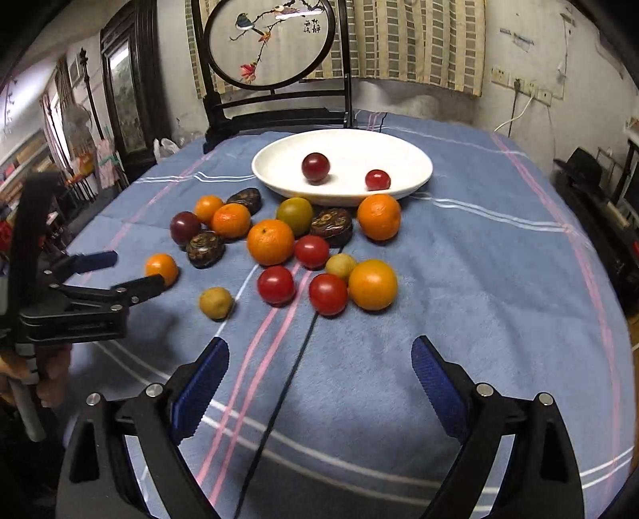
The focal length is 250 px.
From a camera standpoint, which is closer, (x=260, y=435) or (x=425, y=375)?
(x=425, y=375)

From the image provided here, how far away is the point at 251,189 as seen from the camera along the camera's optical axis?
292 millimetres

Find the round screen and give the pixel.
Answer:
(272, 44)

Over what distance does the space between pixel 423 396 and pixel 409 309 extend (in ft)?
0.23

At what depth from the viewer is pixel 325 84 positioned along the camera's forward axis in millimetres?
880

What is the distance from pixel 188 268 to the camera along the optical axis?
235mm

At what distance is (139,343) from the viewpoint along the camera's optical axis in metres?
0.17

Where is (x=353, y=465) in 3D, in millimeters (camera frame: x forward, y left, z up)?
(111, -19, -115)

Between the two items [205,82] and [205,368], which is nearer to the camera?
[205,368]

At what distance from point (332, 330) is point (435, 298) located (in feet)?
0.29

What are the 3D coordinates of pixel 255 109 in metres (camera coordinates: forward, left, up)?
(1.107, 0.359, 0.897)

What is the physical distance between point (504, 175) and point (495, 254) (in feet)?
0.81

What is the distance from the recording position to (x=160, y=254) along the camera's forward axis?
0.696ft

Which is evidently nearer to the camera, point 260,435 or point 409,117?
point 260,435

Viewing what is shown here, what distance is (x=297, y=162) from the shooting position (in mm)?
371

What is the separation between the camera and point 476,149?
41.8 cm

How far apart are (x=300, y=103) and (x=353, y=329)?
1.25 metres

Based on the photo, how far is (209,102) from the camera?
1.508ft
